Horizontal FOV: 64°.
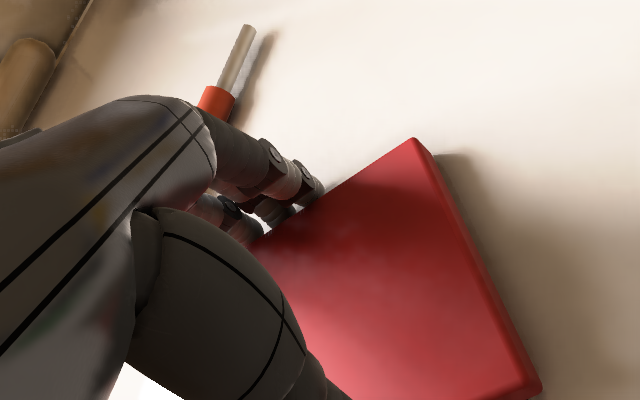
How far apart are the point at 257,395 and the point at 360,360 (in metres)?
0.058

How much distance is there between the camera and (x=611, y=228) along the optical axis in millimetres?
125

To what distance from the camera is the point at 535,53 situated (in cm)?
16.1

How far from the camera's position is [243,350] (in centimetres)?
8.0

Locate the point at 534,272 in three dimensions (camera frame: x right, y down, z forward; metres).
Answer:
(0.055, 0.019, 0.132)

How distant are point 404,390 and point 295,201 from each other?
0.073m

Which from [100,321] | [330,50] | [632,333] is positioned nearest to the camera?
[100,321]

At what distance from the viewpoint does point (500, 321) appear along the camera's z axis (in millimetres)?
119

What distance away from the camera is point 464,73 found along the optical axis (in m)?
0.175

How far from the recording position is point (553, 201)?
5.38 inches

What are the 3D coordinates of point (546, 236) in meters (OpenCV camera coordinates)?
(0.059, 0.010, 0.134)

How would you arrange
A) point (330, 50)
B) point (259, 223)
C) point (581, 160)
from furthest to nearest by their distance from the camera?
point (330, 50) → point (259, 223) → point (581, 160)

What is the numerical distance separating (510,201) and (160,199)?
0.099 metres

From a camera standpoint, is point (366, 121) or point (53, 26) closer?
point (366, 121)

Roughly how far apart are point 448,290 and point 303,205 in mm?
67

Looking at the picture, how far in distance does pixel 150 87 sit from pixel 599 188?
0.279 metres

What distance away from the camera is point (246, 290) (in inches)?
3.18

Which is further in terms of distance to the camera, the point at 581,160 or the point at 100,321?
the point at 581,160

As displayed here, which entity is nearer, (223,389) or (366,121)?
(223,389)

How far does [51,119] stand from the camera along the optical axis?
1.405 ft

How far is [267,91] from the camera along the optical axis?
245 millimetres

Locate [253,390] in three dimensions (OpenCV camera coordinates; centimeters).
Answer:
(-1.1, 3.1, 8.3)

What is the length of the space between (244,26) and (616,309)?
8.38 inches
